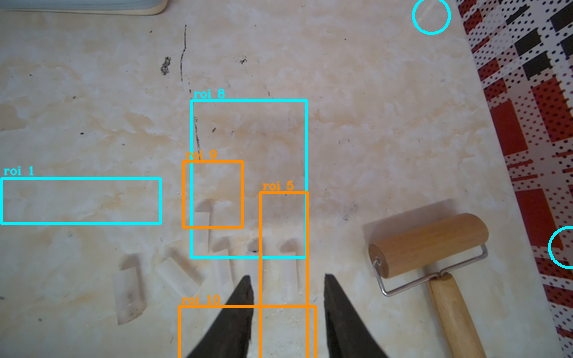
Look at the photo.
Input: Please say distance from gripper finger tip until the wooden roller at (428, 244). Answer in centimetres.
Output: 14cm
